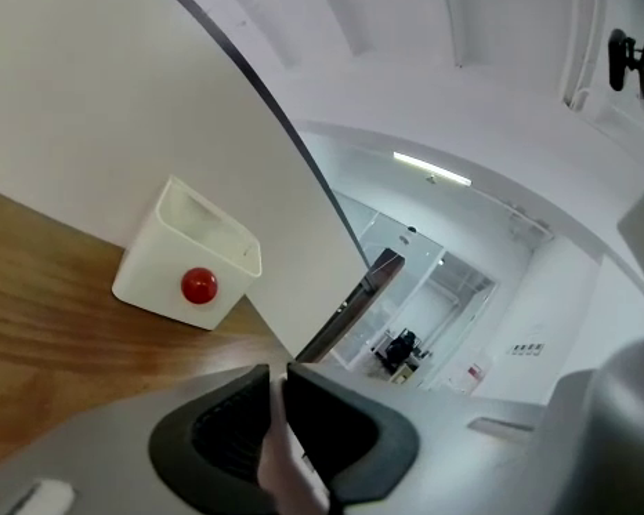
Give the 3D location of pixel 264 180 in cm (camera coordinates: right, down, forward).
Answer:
(-8.0, -11.3, 28.2)

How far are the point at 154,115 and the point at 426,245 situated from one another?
344.1cm

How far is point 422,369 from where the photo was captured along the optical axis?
114.06 inches

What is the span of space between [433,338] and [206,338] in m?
3.872

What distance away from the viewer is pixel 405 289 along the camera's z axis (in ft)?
9.960

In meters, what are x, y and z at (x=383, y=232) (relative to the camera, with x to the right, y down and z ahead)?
(1.005, -0.404, 3.408)

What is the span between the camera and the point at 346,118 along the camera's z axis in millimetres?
1931

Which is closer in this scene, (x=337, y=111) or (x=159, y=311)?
(x=159, y=311)

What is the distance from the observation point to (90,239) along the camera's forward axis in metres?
0.133

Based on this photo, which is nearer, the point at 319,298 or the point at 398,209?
the point at 319,298

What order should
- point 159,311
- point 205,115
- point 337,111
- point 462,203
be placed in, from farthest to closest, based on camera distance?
point 462,203 → point 337,111 → point 205,115 → point 159,311

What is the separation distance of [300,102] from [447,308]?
12.321ft

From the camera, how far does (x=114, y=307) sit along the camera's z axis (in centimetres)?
11.1

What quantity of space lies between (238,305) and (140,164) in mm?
232

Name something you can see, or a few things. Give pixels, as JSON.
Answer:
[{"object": "calculator", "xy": [289, 475]}]

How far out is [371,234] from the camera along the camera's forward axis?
348.9cm

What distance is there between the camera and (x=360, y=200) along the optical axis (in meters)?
3.596

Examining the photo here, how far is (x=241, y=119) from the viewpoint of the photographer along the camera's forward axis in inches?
8.31
